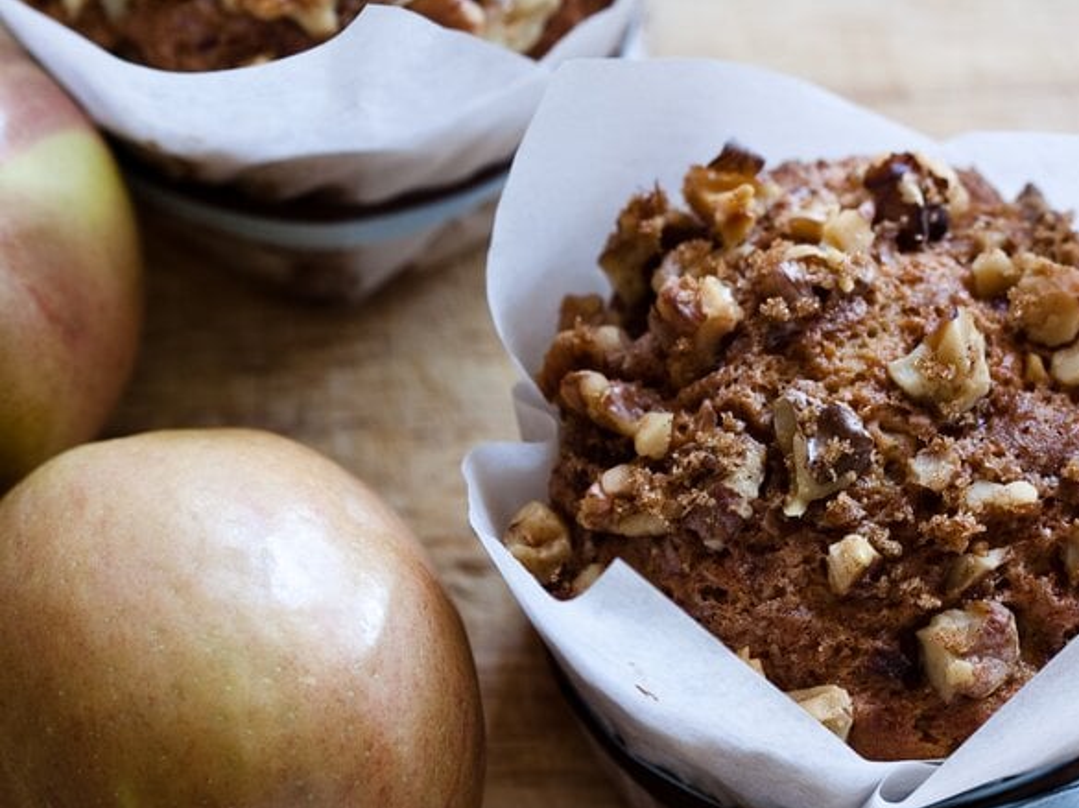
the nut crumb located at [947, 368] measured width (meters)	0.010
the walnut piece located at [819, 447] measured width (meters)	0.011
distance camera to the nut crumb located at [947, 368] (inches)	14.4
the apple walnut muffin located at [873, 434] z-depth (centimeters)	36.6
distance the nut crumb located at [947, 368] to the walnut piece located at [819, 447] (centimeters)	2.0
